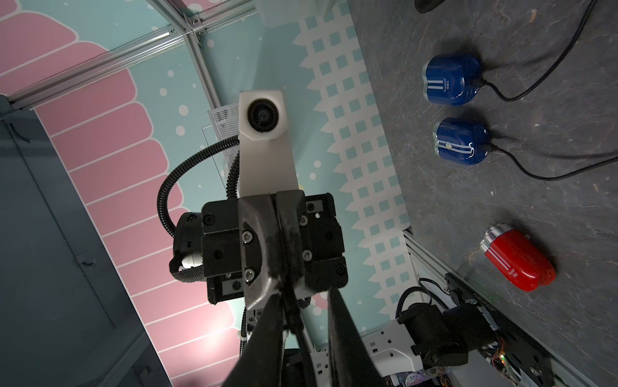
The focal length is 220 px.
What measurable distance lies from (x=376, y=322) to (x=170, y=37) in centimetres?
104.0

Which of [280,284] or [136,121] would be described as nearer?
[280,284]

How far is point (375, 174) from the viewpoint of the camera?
0.677 m

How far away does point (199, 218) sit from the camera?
234 mm

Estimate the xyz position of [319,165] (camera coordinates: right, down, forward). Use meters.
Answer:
(0.047, -0.063, 0.670)

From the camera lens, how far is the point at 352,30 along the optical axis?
61.6cm

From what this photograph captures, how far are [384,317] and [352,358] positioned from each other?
0.832m

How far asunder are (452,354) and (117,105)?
38.24 inches

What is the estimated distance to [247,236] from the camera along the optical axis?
14.4 centimetres

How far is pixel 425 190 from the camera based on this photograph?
0.467 m

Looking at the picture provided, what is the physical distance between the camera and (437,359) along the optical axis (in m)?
0.349

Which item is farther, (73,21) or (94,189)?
(94,189)

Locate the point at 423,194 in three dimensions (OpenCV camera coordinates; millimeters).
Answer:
(269, 15, 486)

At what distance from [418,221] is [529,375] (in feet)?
0.985

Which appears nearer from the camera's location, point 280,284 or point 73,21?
point 280,284

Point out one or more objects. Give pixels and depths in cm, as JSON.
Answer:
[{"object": "red electric shaver", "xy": [517, 259], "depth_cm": 25.2}]

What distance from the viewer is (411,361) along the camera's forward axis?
36.0 centimetres

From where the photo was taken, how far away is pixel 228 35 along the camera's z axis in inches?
24.10
